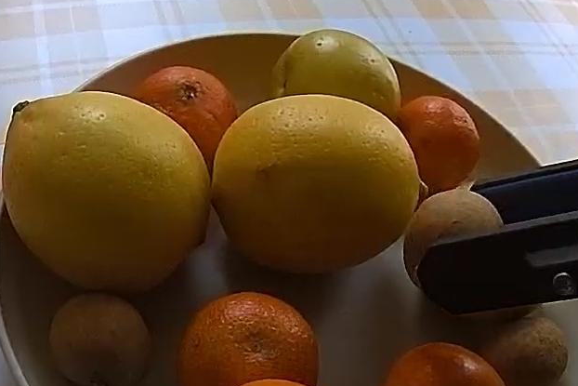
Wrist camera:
**quick check: the yellow fruit at (104,181) or the brown fruit at (527,353) closer to cam?**
The yellow fruit.

**will need to grip the yellow fruit at (104,181), how wide is it**
2.2 in.

